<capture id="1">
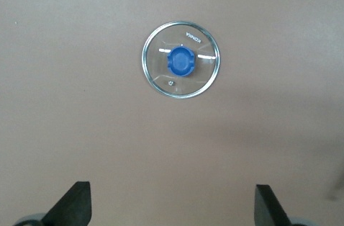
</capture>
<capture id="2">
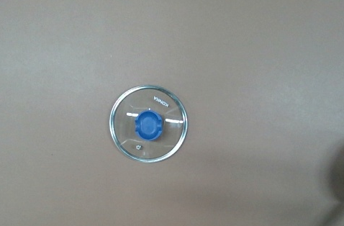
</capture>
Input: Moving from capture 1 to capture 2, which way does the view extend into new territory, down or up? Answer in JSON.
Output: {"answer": "up"}
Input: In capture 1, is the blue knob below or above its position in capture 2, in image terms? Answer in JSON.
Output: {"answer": "above"}
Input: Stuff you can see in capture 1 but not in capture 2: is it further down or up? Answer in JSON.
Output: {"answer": "down"}
